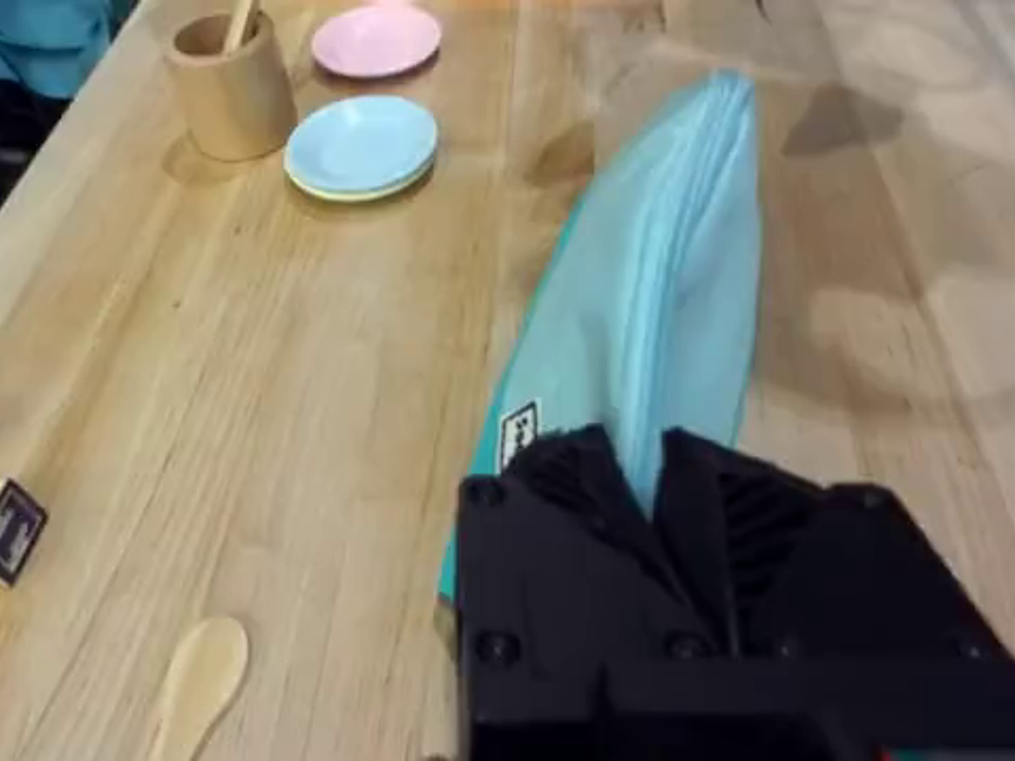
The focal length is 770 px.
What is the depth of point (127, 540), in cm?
28.4
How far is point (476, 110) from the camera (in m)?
0.431
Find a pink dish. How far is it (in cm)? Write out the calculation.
Position in the image: (377, 39)
Edges: (311, 41), (438, 41)
Span in pixels = 438 - 311 = 127 px
Real span ≈ 7.8 cm
Distance = focal length * real span / span in pixels = 770 * 7.8 / 127 = 47.3 cm
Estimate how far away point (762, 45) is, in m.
0.450
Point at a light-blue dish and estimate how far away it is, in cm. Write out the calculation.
Position in the image: (362, 140)
Edges: (288, 143), (434, 143)
Span in pixels = 434 - 288 = 146 px
Real span ≈ 7.7 cm
Distance = focal length * real span / span in pixels = 770 * 7.7 / 146 = 40.6 cm
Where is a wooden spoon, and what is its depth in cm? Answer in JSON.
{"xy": [204, 679], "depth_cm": 24.8}
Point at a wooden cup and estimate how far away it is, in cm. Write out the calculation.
Position in the image: (235, 98)
Edges: (180, 100), (283, 70)
Span in pixels = sqrt((283 - 180)^2 + (100 - 70)^2) = 107 px
Real span ≈ 5.6 cm
Distance = focal length * real span / span in pixels = 770 * 5.6 / 107 = 40.3 cm
